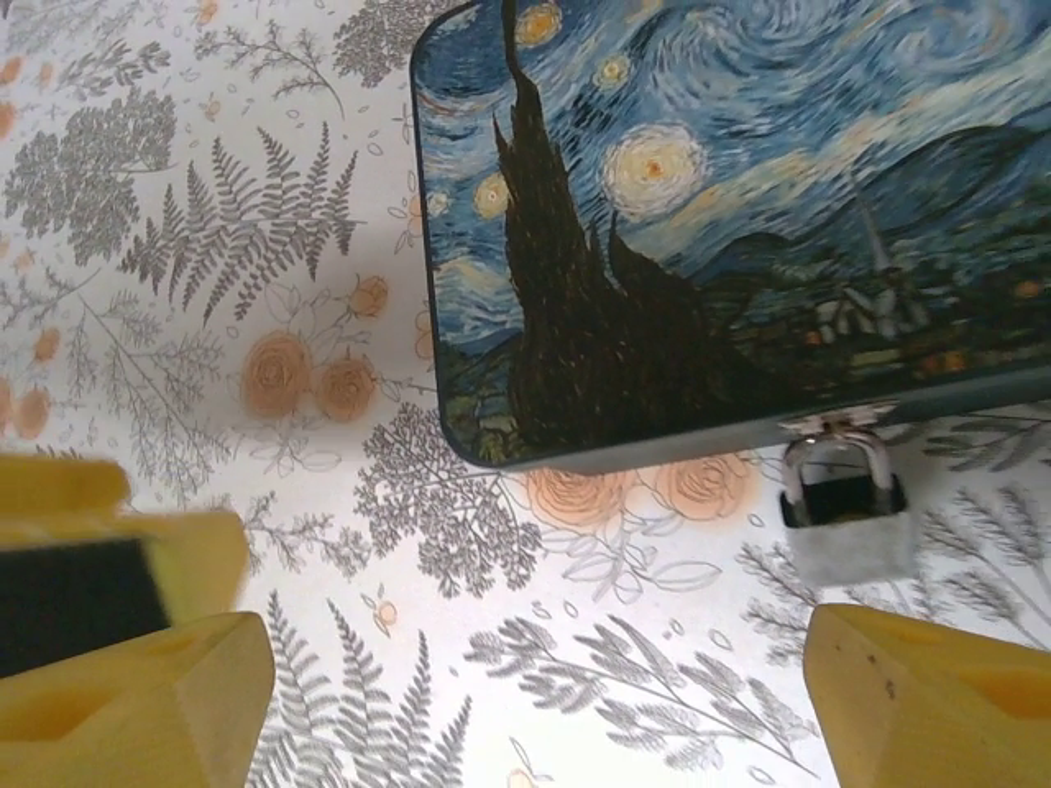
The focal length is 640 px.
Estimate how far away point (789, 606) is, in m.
0.18
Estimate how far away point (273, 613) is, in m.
0.26
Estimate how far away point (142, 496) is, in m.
0.30
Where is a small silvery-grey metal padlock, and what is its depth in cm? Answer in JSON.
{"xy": [851, 526], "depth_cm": 15.7}
